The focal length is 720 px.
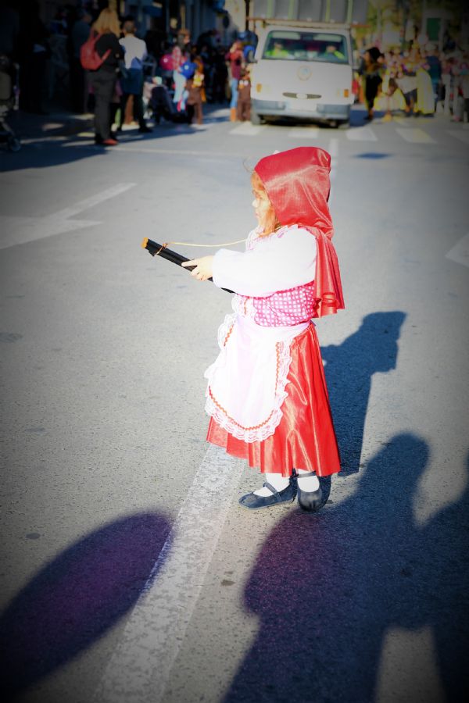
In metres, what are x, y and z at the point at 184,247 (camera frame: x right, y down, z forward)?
(-0.44, -0.93, 6.47)

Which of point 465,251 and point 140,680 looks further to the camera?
point 465,251

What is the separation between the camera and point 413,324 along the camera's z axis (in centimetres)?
499

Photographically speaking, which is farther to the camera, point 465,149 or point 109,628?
point 465,149

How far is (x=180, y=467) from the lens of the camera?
308 centimetres

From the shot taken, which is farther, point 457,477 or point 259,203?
point 457,477

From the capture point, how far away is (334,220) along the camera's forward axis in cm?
816

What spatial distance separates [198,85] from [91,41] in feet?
16.9

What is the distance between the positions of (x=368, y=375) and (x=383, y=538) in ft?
5.25

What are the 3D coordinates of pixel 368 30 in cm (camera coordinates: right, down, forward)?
(1102, -2639, 5959)

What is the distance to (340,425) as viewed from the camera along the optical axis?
11.5 feet

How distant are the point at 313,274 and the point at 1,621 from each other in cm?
149

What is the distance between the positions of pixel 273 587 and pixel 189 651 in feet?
1.31

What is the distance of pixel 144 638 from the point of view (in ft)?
6.94

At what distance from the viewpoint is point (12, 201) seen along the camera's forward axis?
8.18 m

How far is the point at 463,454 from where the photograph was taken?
10.8 feet

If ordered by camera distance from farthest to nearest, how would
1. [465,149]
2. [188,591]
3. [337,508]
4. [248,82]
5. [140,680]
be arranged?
[248,82] → [465,149] → [337,508] → [188,591] → [140,680]

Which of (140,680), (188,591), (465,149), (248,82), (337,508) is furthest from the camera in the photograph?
(248,82)

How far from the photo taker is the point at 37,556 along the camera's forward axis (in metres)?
2.47

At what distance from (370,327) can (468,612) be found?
2796 millimetres

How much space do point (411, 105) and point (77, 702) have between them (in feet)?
86.5

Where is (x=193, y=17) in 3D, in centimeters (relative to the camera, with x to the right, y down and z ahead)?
(-257, -2092, 4538)

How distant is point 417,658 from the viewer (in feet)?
6.87
